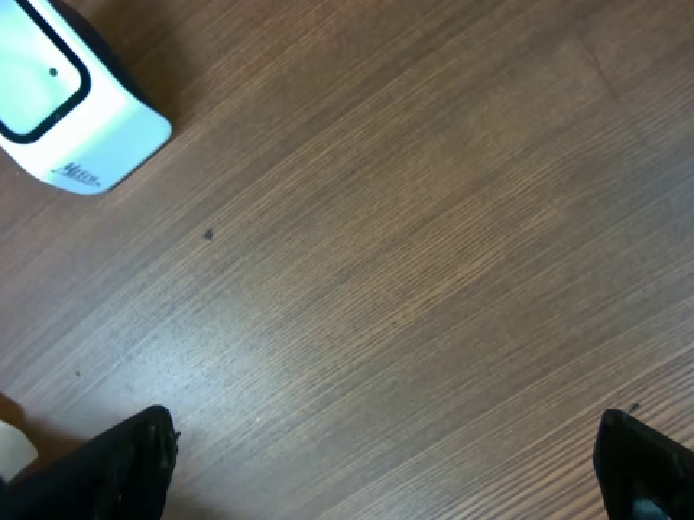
Prompt: Which of point [622, 474] and point [350, 94] is the camera farther from?
(1) point [350, 94]
(2) point [622, 474]
Response: (1) point [350, 94]

Prompt: Give the depth of point [633, 254] relative to the camera.
(1) 0.307 m
(2) 0.618 m
(3) 0.436 m
Response: (1) 0.307 m

Prompt: the camera and point [615, 182] more than 0.2 m apart?
(1) No
(2) Yes
Response: (2) Yes

Prompt: If I'm looking through this camera, how far away is point [467, 288]?
(1) 0.330 m
(2) 0.628 m
(3) 2.272 m
(4) 1.194 m
Response: (1) 0.330 m

Prompt: What's the distance to point [459, 272] from the camera position?
(1) 0.151 m
(2) 0.331 m
(3) 0.069 m
(4) 0.031 m
Response: (2) 0.331 m

Prompt: the depth at point [292, 291]?
(1) 0.092 m
(2) 0.700 m
(3) 0.356 m
(4) 0.181 m
Response: (3) 0.356 m

Prompt: what is distance between point [615, 182] and point [292, 291]
(1) 0.242 m
(2) 0.123 m
Response: (1) 0.242 m

